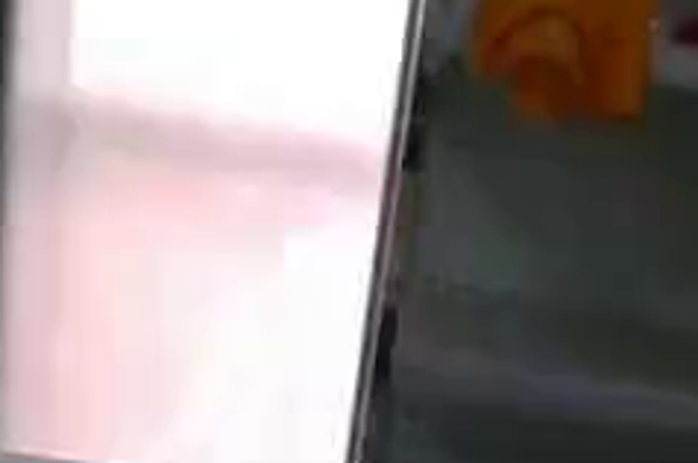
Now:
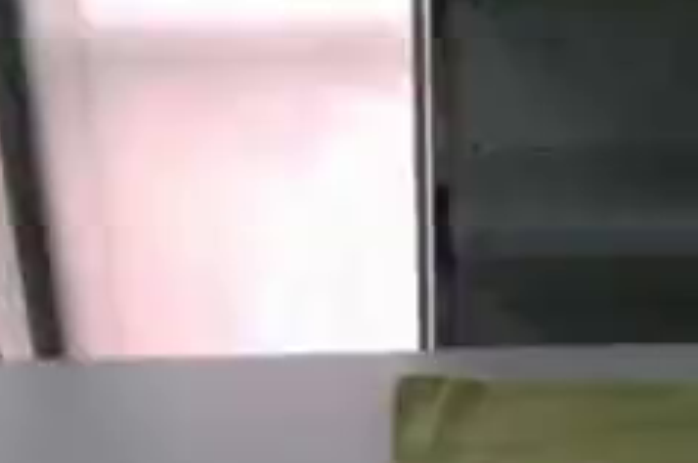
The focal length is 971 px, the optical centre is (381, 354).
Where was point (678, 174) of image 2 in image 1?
[622, 342]
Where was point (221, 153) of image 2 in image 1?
[180, 241]
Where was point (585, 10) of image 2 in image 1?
[555, 170]
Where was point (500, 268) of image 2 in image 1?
[436, 402]
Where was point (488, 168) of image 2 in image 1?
[439, 304]
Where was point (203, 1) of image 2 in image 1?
[190, 93]
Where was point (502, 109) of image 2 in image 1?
[463, 249]
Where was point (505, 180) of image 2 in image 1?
[454, 319]
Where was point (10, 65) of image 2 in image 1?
out of view
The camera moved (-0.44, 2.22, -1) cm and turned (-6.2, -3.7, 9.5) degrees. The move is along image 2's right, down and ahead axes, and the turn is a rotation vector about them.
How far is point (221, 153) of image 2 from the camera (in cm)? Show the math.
Same point in image 1: (180, 241)
Lens distortion: small
With the camera's turn undone = (180, 241) rotated by (6.2, 3.7, -9.5) degrees = (217, 165)
Disparity in y = 165 - 153 = 12 px
Pixels from centre = 165 - 354 = -189 px
Depth = (focal length * move down - pixels from centre * move ahead) / disparity = (971 * 2.22 - (-189) * (-1)) / 12 = (2155.62 - 189) / 12 = 1966.62 / 12 = 163.9 cm
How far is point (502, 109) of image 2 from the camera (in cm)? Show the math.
Same point in image 1: (463, 249)
Lens distortion: small
With the camera's turn undone = (463, 249) rotated by (6.2, 3.7, -9.5) degrees = (501, 123)
Disparity in y = 123 - 109 = 14 px
Pixels from centre = 123 - 354 = -231 px
Depth = (focal length * move down - pixels from centre * move ahead) / disparity = (971 * 2.22 - (-231) * (-1)) / 14 = (2155.62 - 231) / 14 = 1924.62 / 14 = 137.5 cm
